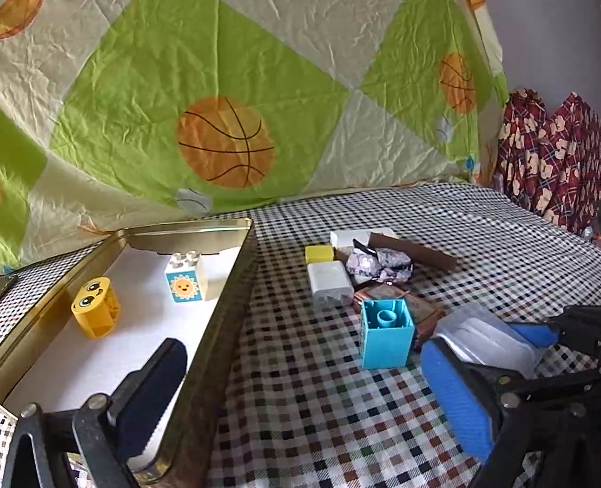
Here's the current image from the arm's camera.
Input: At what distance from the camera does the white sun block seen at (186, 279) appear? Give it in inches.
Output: 9.7
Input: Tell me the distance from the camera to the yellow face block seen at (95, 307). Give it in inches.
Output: 7.9
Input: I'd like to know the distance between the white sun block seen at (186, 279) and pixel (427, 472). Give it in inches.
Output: 9.6
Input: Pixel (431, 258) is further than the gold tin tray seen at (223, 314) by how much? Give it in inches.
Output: 3.6
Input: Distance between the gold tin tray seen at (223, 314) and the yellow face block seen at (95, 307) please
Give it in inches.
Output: 5.2
